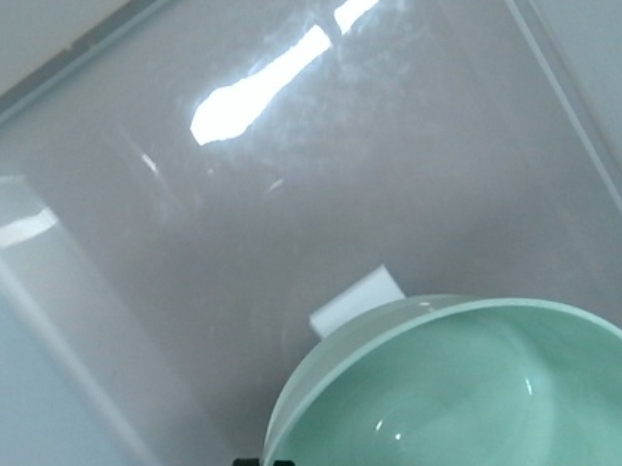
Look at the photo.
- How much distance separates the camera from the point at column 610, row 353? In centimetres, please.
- Approximately 16.2 centimetres
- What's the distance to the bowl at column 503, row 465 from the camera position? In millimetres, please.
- Approximately 198 millimetres
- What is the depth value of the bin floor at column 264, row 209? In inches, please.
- Approximately 8.3 inches
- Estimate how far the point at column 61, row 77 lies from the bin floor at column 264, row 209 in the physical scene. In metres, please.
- Approximately 0.084 metres
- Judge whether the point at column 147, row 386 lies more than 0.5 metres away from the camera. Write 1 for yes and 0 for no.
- 0
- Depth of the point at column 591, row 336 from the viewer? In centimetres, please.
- Approximately 16.2 centimetres
